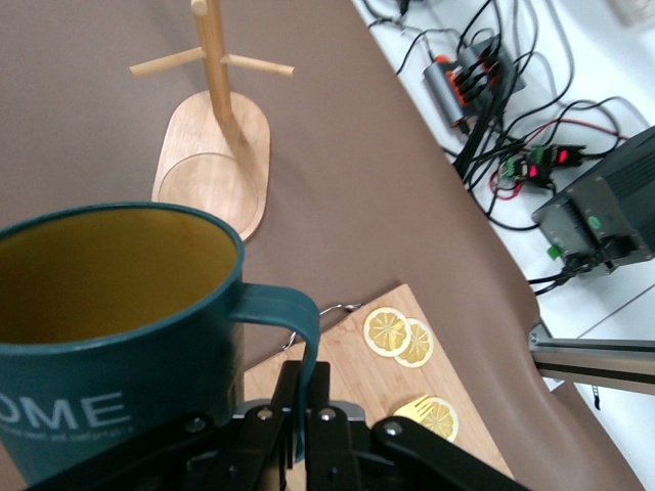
Depth comparison between pixel x=364, y=391 and pixel x=443, y=110: which is farther?
A) pixel x=364, y=391
B) pixel x=443, y=110
B
What is the distance between the camera and pixel x=360, y=36?
A) 2.385 metres
B) 1.188 metres
C) 0.592 metres
D) 4.788 metres
C
how far away is pixel x=353, y=275 from the camera in this shot
A) 0.915 metres
B) 0.512 metres
B
Which is closest to the camera between pixel x=333, y=265 and pixel x=124, y=339?
A) pixel x=333, y=265
B) pixel x=124, y=339
B
How far apart are pixel x=360, y=36 and pixel x=333, y=265 in real space, point to point?
A) 0.353 metres
B) 0.751 metres
A
